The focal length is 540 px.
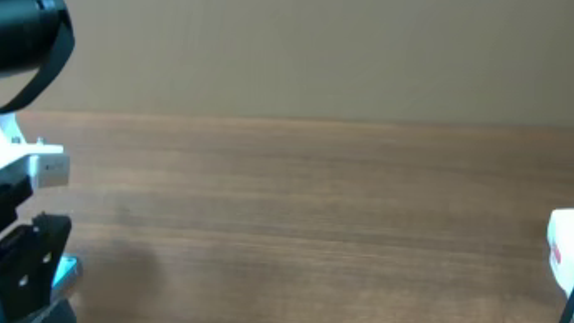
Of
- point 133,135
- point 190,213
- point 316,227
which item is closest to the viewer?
point 316,227

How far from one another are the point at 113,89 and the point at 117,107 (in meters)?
0.025

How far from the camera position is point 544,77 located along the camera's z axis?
22.87 inches

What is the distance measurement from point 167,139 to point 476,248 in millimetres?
365

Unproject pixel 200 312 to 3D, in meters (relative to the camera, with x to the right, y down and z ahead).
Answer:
(-0.056, 0.100, 0.372)

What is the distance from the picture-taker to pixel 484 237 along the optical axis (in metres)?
0.419

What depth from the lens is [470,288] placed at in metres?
0.370

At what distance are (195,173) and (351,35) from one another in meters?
0.232

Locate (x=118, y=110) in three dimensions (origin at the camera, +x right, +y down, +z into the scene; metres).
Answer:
(-0.213, -0.066, 0.712)

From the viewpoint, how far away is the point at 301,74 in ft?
2.089

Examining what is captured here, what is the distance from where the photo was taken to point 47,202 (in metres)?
0.512

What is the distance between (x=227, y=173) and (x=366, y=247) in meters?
0.179

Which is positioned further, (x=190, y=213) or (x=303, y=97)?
(x=303, y=97)

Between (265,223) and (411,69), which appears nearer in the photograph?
(265,223)

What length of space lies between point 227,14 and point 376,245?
0.337 m

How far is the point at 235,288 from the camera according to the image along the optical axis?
38.9 cm

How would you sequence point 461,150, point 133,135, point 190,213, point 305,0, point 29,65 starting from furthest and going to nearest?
1. point 133,135
2. point 305,0
3. point 461,150
4. point 190,213
5. point 29,65

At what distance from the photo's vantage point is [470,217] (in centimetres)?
44.7

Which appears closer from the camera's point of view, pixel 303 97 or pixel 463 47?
pixel 463 47

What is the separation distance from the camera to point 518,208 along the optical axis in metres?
0.452

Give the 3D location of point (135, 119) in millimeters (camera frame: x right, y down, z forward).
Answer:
(-185, -53, 686)

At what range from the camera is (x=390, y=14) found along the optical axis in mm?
582

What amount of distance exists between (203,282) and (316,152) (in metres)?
0.218
